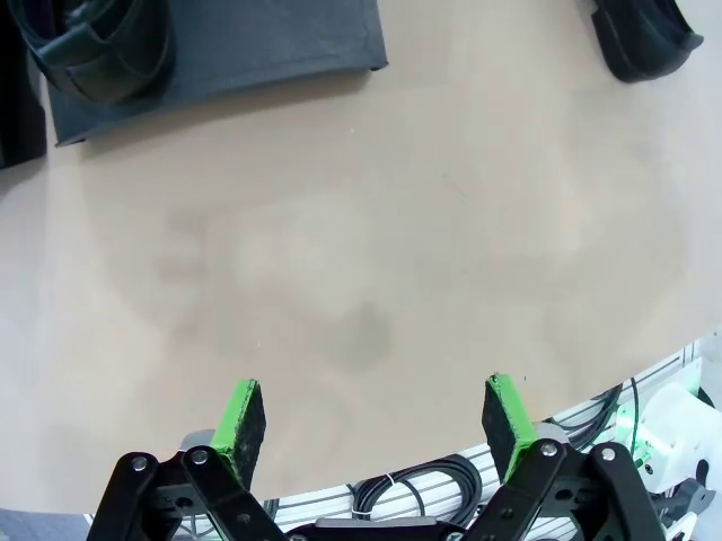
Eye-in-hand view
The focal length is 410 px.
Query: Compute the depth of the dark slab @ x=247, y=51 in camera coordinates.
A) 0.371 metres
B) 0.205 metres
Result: B
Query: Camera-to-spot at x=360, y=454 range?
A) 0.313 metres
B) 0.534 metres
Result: A
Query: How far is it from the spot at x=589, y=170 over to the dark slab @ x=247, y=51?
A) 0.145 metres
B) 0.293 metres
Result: B
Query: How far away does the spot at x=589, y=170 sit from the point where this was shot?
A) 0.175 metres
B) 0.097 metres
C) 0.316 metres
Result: C
